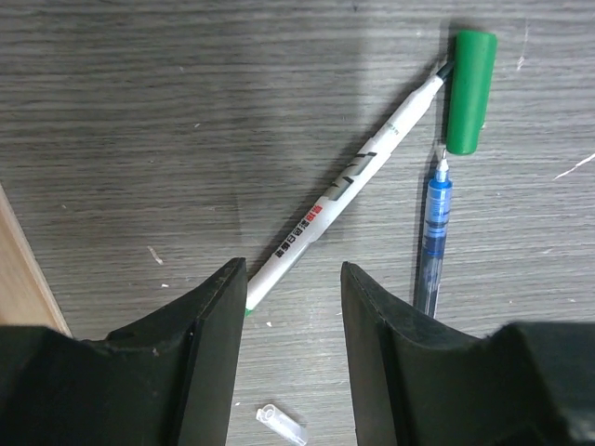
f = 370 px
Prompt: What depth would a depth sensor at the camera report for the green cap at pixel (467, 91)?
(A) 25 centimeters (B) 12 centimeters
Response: B

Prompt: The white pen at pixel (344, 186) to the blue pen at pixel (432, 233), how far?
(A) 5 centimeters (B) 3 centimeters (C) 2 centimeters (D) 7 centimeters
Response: A

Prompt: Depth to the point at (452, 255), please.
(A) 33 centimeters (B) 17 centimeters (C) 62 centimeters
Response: B

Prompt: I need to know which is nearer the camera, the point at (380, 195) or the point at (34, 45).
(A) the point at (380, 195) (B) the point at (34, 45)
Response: B

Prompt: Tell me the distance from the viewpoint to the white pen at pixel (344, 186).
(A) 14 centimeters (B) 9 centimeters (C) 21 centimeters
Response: A

